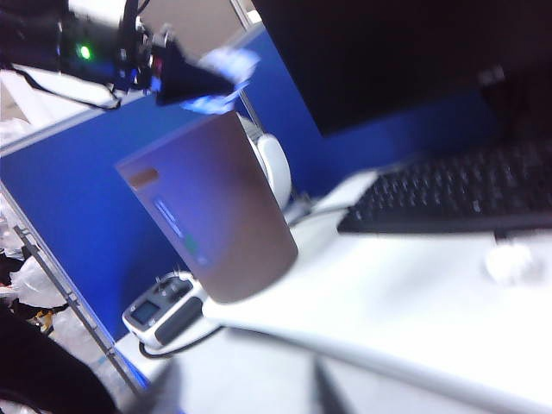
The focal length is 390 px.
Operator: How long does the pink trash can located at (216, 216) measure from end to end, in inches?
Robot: Roughly 10.0 inches at its longest.
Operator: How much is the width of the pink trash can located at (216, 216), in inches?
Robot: My estimate is 6.6 inches.
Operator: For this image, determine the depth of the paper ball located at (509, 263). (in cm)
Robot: Looks like 35.0 centimeters.
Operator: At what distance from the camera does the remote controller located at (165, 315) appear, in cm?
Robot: Around 70.7 centimeters.
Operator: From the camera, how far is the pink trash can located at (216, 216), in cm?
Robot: It's roughly 54.0 centimeters from the lens.
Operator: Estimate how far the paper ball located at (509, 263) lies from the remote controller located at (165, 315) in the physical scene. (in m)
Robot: approx 0.563 meters
